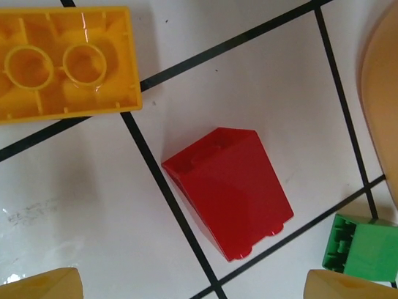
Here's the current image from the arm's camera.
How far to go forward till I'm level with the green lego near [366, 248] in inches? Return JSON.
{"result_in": 2}
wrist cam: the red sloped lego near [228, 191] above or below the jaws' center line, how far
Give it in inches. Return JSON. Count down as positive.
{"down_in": -1}
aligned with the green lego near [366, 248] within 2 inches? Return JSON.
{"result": false}
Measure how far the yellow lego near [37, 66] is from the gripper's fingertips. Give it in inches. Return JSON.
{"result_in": 3}
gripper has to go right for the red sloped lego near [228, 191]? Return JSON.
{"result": true}
